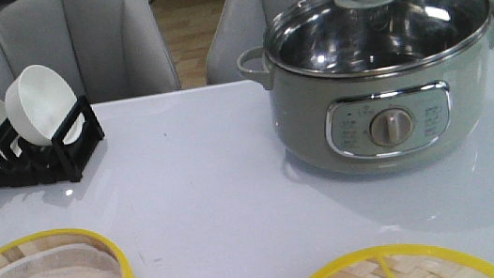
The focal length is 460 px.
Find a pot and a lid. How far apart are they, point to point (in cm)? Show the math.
Pot: at (373, 73), depth ≈ 44.2 cm
Lid: at (339, 33), depth ≈ 58.3 cm
Difference across the image ≈ 9.0 cm
Depth difference = 58.3 - 44.2 = 14.1 cm
Total distance = √(difference across the image² + depth difference²) = √(9.0² + 14.1²) = 16.7 cm
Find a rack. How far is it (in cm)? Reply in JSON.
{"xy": [26, 164], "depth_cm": 71.5}
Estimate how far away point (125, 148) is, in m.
0.73
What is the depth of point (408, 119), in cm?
45.6
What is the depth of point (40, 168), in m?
0.70
